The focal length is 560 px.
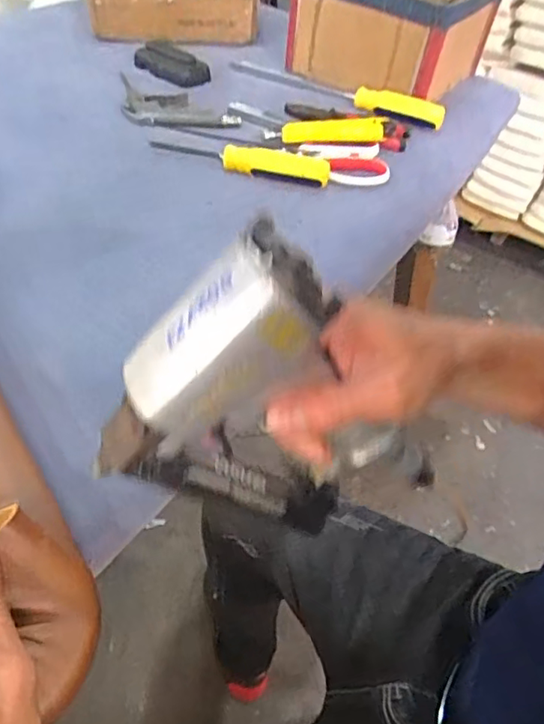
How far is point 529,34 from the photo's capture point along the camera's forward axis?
1568 mm

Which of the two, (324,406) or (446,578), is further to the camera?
(446,578)

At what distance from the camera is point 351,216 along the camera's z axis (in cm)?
61.0

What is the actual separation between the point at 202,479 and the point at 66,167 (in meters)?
0.460

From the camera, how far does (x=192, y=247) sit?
21.54 inches

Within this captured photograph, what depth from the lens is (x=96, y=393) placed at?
1.353 ft

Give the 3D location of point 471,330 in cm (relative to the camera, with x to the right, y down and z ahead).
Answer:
(11.4, -1.7, 33.0)

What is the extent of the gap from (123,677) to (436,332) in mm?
901

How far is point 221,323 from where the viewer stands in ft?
0.743

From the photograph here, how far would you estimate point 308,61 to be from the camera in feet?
2.699

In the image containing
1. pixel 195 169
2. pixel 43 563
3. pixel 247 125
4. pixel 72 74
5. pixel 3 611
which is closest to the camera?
pixel 3 611

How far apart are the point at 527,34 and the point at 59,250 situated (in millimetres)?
1531

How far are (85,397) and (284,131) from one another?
0.422 m

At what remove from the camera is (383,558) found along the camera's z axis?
1.813ft

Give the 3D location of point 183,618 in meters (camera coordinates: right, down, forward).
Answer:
(-0.167, 0.483, 1.010)

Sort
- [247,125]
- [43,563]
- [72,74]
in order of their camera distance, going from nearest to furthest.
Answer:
1. [43,563]
2. [247,125]
3. [72,74]

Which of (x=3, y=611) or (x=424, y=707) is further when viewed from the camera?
(x=424, y=707)

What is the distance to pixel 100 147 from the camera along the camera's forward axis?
651 mm

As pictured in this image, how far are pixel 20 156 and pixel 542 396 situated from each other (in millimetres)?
570

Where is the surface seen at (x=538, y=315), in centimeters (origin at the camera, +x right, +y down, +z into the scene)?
(81.4, -13.6, 177.8)

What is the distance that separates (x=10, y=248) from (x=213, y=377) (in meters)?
0.367

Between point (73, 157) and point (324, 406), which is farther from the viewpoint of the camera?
point (73, 157)

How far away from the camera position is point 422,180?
68.2 cm
